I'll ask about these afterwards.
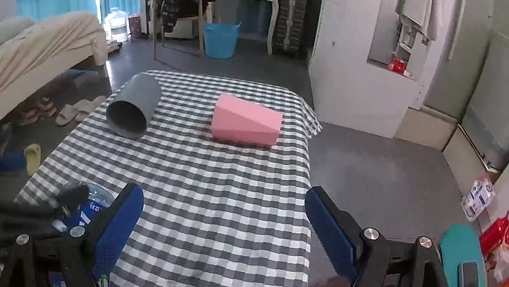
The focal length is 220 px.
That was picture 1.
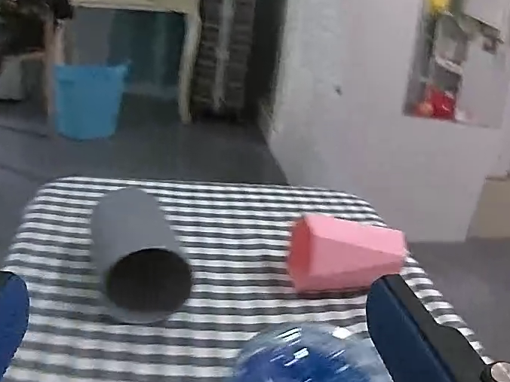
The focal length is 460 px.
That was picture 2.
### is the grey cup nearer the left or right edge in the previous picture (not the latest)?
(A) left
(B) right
A

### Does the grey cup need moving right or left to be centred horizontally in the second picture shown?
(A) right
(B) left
A

